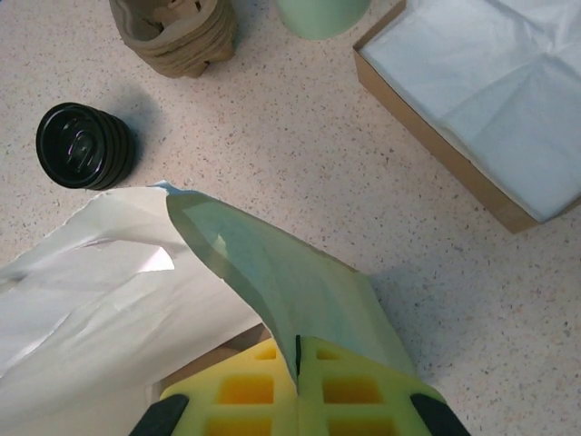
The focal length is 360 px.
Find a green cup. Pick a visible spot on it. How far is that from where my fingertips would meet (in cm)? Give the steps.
Where the fingertips would meet: at (297, 353), depth ~ 9.3 cm
Green cup: at (311, 18), depth ~ 34.7 cm
Ahead = object depth - fingertip depth = 34.7 - 9.3 = 25.4 cm
Right of the fingertips ~ 1.8 cm
Down from the fingertips ~ -23.5 cm
Distance = sqrt(ahead**2 + right**2 + down**2) = sqrt(25.4**2 + 1.8**2 + (-23.5)**2) = 34.7 cm
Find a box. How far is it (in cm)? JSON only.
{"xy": [511, 215], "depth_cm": 27.4}
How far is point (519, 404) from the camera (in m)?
0.28
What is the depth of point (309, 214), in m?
0.35
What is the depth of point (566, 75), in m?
0.27
